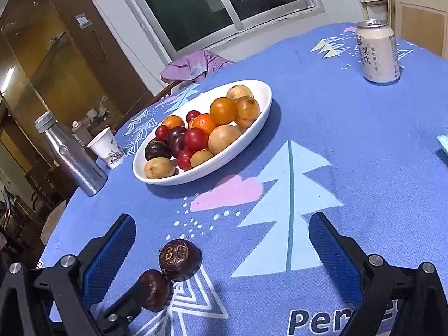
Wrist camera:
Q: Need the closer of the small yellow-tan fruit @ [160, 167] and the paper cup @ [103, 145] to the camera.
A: the small yellow-tan fruit
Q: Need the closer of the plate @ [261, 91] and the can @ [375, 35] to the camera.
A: the can
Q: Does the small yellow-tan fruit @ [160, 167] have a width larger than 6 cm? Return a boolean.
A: false
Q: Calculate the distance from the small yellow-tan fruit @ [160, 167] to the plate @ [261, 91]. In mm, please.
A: roughly 196 mm
